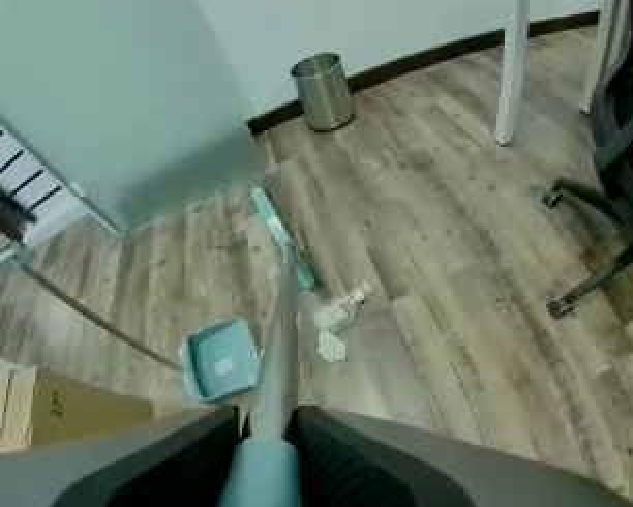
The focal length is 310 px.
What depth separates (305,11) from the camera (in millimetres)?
1172

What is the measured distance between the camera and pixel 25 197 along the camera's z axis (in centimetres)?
157.1

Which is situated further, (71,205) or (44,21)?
(71,205)

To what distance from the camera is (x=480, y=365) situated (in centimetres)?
73.5

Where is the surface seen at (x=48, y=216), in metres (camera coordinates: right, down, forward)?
(-1.840, -0.266, 1.681)

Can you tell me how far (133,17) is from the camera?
759 mm

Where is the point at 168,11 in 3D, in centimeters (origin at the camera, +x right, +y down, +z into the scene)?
(-45.2, -78.8, 78.1)

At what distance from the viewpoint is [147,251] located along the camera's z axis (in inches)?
50.96

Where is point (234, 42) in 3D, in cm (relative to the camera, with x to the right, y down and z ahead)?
(-34.0, -94.4, 119.7)

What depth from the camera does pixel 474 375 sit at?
0.726 m

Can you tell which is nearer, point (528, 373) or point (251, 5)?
point (528, 373)

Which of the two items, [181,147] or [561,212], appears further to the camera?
[181,147]

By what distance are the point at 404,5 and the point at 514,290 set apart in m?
1.341

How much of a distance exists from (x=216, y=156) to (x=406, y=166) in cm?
77.6

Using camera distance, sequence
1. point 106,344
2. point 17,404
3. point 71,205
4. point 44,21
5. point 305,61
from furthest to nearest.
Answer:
point 71,205
point 305,61
point 106,344
point 44,21
point 17,404

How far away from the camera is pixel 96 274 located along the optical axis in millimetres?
1317

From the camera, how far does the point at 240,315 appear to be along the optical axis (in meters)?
0.991

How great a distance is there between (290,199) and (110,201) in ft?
2.886

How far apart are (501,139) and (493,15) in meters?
0.914

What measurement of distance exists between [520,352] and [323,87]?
119.0 cm

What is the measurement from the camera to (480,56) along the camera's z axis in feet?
4.788

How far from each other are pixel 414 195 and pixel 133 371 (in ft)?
3.902

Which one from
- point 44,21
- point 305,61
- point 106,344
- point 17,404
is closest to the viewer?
point 17,404
